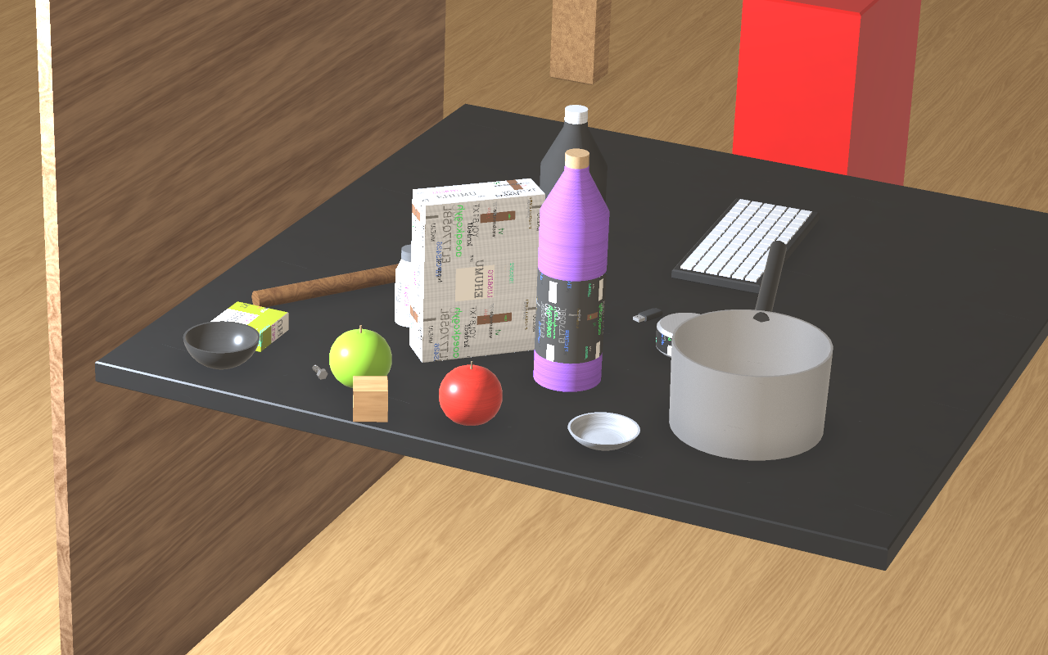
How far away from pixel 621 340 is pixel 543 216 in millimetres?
293

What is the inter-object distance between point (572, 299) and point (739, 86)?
1.16 m

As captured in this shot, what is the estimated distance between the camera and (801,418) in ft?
11.29

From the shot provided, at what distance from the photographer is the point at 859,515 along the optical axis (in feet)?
10.91

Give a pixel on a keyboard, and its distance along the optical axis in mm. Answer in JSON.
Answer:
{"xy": [743, 245], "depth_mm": 4026}

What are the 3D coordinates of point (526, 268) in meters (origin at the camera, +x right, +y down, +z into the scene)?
(0.004, -0.076, 3.662)

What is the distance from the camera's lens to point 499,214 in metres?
3.62

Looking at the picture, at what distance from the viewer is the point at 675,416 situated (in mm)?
3492

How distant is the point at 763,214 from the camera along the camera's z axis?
4134 mm

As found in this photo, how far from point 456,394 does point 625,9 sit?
3.67m

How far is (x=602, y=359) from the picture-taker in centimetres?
369.9

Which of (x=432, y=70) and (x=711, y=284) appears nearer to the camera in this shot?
(x=711, y=284)

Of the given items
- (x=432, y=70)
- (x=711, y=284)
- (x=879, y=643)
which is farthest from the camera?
(x=432, y=70)

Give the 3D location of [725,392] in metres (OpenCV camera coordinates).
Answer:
(0.245, 0.079, 3.413)

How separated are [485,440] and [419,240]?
0.30m

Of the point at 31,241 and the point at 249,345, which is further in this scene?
the point at 31,241

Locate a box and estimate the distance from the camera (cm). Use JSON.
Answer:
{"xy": [474, 269], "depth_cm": 363.7}

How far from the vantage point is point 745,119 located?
462.8 centimetres

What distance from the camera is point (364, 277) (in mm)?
3864
